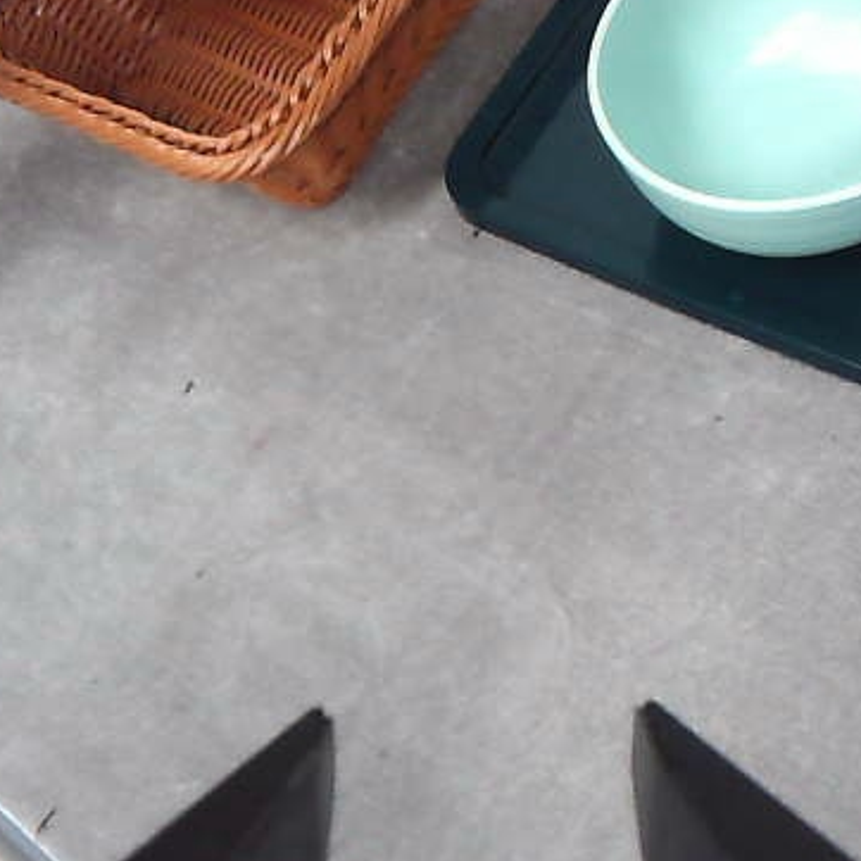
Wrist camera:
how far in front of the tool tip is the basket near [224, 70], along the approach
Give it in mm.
382 millimetres
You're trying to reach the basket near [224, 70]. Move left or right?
left
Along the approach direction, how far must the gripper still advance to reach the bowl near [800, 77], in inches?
11.0 inches
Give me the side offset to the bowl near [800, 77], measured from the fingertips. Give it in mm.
107 millimetres to the right
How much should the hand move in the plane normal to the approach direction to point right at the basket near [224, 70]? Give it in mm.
107 millimetres to the left, then 71 millimetres up
